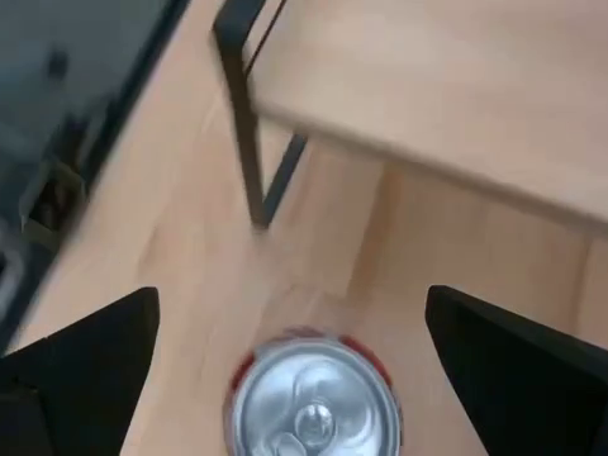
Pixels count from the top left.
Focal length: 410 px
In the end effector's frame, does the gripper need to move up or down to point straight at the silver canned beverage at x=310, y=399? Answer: down
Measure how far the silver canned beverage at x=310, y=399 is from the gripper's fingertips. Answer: 5.1cm
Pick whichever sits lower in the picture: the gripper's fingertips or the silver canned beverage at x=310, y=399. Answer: the silver canned beverage at x=310, y=399
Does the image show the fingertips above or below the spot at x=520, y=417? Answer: above
